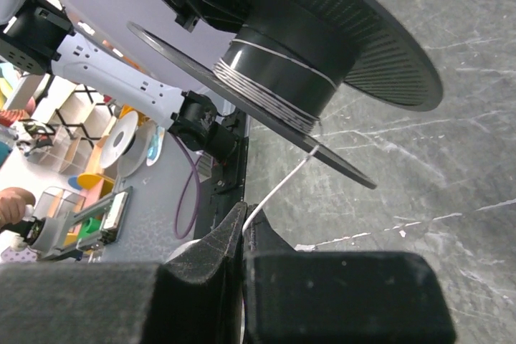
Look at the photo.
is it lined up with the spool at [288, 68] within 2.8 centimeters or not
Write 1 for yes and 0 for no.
0

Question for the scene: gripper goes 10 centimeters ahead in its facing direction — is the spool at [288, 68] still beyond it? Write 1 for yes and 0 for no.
0

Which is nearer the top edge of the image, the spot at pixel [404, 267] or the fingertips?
the fingertips

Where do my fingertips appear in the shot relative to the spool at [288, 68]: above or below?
below

